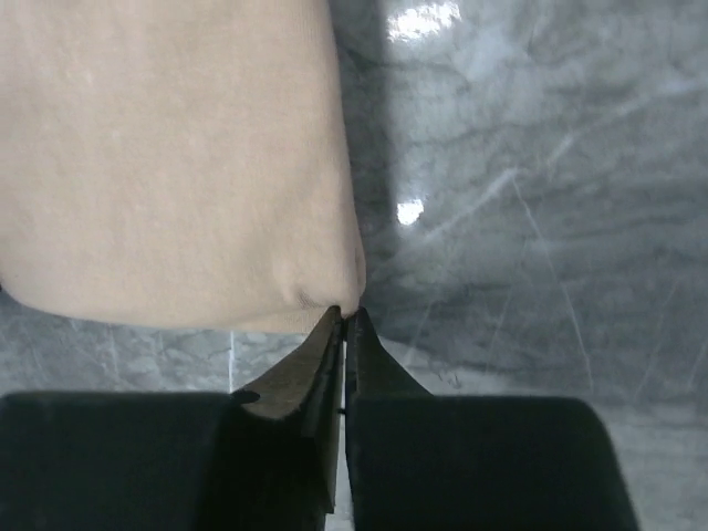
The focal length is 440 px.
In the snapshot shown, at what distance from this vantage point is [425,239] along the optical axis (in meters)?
0.13

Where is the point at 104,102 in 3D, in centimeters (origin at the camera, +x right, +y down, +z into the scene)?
(-8.5, -5.3, 14.2)

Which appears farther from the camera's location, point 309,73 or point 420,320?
point 420,320

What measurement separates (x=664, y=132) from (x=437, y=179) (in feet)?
0.17

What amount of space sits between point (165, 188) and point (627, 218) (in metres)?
0.14

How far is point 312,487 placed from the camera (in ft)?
0.20

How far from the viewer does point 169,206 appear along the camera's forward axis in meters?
0.15

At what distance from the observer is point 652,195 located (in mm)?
100

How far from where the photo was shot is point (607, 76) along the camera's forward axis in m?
0.09

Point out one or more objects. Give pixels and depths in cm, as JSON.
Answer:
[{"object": "tan cloth", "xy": [166, 154], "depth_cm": 14.0}]

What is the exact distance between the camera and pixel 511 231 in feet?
0.38

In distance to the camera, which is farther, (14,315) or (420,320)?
(14,315)

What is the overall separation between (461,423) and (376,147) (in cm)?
10.1

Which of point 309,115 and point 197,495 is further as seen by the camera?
point 309,115

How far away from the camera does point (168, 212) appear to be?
149mm

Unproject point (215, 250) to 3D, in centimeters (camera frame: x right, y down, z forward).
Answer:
(-5.0, -0.4, 14.6)

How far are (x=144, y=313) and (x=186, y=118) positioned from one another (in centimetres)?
8.5

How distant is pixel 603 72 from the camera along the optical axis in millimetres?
94
